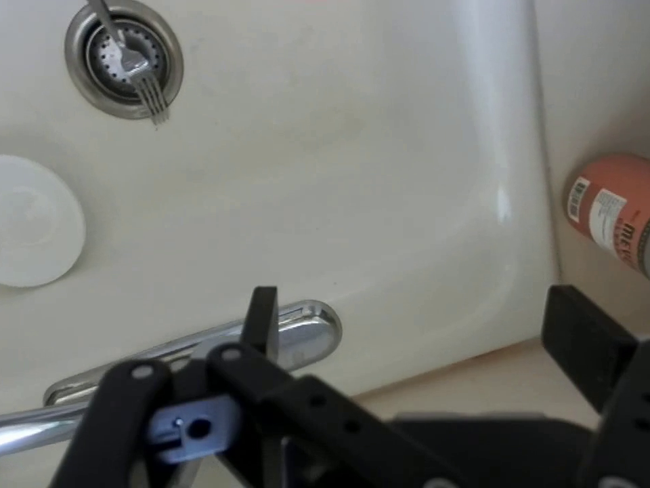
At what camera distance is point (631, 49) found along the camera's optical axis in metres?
0.35

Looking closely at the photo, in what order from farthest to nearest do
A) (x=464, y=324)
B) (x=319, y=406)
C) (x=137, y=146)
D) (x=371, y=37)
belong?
(x=137, y=146) > (x=371, y=37) > (x=464, y=324) > (x=319, y=406)

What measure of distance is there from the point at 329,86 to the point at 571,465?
48.2 centimetres

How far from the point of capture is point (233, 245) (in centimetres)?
57.1

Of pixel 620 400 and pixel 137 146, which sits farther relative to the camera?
pixel 137 146

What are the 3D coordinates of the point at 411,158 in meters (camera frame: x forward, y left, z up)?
(0.528, -0.091, 0.090)

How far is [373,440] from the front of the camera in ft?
0.26

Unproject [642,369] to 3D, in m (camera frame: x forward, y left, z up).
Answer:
(0.104, -0.066, -0.026)

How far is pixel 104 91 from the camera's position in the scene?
1.681ft

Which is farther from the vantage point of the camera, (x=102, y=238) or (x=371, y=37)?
(x=102, y=238)

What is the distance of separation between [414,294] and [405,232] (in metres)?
0.05

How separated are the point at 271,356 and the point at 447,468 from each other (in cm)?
7.2

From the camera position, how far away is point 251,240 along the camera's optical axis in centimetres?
57.1

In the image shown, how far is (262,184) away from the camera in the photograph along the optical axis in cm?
55.3

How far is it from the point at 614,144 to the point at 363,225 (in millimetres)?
261

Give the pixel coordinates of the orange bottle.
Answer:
(642, 209)

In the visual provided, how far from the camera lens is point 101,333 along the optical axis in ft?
1.77

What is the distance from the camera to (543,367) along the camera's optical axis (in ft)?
1.38
